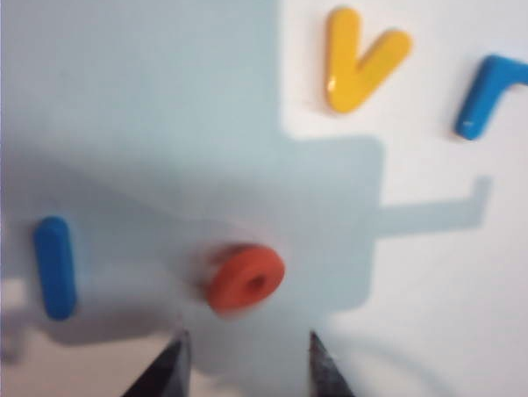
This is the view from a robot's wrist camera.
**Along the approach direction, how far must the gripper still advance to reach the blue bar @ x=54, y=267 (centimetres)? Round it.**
Ignoring sideways offset, the blue bar @ x=54, y=267 is ahead of the fingertips along the gripper's axis by 2 cm.

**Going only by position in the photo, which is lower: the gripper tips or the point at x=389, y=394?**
The point at x=389, y=394 is lower in the photo.

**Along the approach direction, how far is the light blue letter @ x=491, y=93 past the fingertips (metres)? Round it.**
The remaining forward travel before the fingers are even with the light blue letter @ x=491, y=93 is 0.05 m.

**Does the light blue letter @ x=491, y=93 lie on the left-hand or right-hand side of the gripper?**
Relative to the end effector, the light blue letter @ x=491, y=93 falls on the right.

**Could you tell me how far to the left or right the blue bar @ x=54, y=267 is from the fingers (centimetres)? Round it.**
The horizontal offset in the image from the tool tip to the blue bar @ x=54, y=267 is 6 cm left.

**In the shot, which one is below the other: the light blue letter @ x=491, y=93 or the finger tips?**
The finger tips appear below the light blue letter @ x=491, y=93 in the shot.

